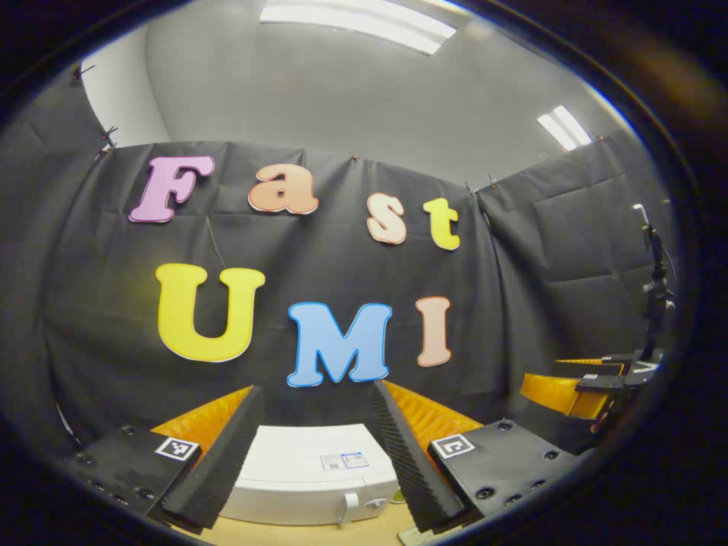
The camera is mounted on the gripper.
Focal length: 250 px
Input: I want the one farther from the camera, the surface at (442,362) or the surface at (152,130). Tell me briefly.
Output: Farther: the surface at (152,130)
Input: Please report the distance between the lens and the surface at (400,307). Report lengths in centimetres. Tell me briefly.
Output: 86.8 cm or so.
Input: What's the depth of the surface at (290,226) in this frame? Report lengths in centimetres. Tell me briefly.
Output: Depth: 77.6 cm.
Input: Please compare the surface at (165,255) and the surface at (187,156) and say which is nearer to the camera. Tell me briefly.
Output: The surface at (165,255) sits closer.
Input: need distance the surface at (152,130) to the surface at (165,255)
Report lengths in centimetres. Tell me briefly.
Output: It comes to 205.0 cm.
Input: Please determine how far apart the surface at (438,208) and the surface at (442,362) are. Report lengths in centimetres. Tell me briefly.
Output: My estimate is 80.4 cm.
Input: What depth does the camera see the surface at (438,208) at? Report lengths in centimetres. Tell me briefly.
Output: About 114.8 cm.
